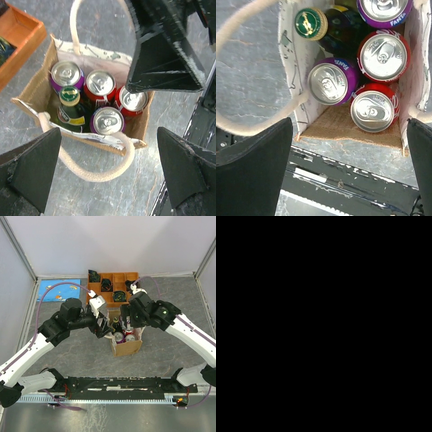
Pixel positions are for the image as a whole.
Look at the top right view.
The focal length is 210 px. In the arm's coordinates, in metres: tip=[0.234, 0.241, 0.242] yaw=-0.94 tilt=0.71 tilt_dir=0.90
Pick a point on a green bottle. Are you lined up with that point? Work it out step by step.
Green bottle: at (311, 23)
Where the gripper would land, going straight down: (369, 97)
Offset right in the picture ≈ -0.042 m
Offset up in the picture ≈ 0.075 m
Picture right, in the arm's axes = (cos(yaw), sin(yaw)) = (cos(-0.94), sin(-0.94)) = (0.590, -0.808)
Picture up, in the arm's axes = (-sin(yaw), cos(yaw)) = (0.808, 0.590)
Move = offset right × picture right + offset up × picture up = -0.042 × (0.590, -0.808) + 0.075 × (0.808, 0.590) = (0.036, 0.078) m
Target = tip + move = (0.234, 0.241) + (0.036, 0.078) = (0.270, 0.319) m
Distance to move = √(0.036² + 0.078²) = 0.086 m
Lined up (within 0.02 m)? 0.086 ≥ 0.02, so no
